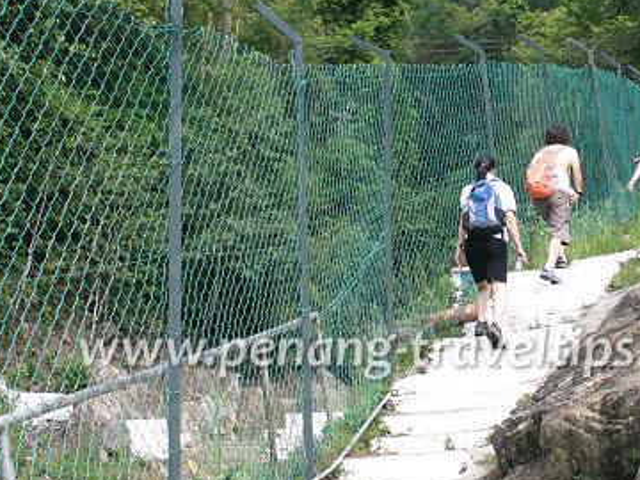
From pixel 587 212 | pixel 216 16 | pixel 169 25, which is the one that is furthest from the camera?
pixel 216 16

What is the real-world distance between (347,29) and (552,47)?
1090 cm

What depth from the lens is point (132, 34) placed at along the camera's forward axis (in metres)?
4.46

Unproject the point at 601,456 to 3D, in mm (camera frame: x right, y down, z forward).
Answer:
(1188, 914, 4587)

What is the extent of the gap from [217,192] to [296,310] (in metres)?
0.88

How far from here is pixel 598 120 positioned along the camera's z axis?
1443 cm

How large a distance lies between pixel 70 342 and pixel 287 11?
86.3 ft

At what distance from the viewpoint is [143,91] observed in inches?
185

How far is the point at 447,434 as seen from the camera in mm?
6915

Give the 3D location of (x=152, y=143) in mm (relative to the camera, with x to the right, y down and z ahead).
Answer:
(-712, -418, 4798)

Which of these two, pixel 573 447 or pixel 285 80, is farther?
pixel 285 80

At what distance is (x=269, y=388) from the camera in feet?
18.8

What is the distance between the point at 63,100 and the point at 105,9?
380mm

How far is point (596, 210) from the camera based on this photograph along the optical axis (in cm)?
1340

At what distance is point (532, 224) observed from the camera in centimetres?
1188

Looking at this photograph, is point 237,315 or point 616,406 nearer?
point 616,406

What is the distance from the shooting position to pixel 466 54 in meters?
41.6

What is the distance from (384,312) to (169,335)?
3.75m

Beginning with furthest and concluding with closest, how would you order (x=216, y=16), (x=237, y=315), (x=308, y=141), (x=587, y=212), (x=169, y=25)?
(x=216, y=16) > (x=587, y=212) > (x=308, y=141) > (x=237, y=315) > (x=169, y=25)

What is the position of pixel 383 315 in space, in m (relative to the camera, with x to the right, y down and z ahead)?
(0.46, 0.55, 8.00)

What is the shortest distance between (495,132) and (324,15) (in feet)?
77.8

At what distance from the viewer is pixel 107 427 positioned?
521cm

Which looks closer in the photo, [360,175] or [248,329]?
[248,329]
